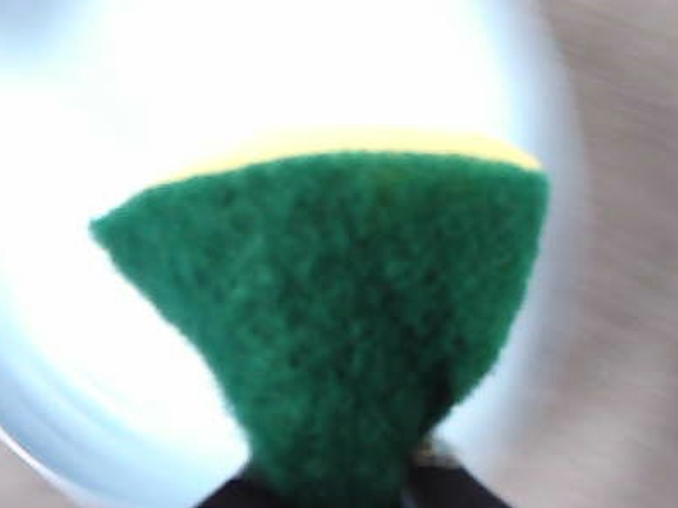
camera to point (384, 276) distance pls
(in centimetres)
9.1 cm
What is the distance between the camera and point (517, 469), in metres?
0.271 m
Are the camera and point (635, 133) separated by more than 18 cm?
yes
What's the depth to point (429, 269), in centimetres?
9.3 cm
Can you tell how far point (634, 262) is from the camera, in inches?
11.1 in
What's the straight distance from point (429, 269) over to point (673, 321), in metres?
0.210 m
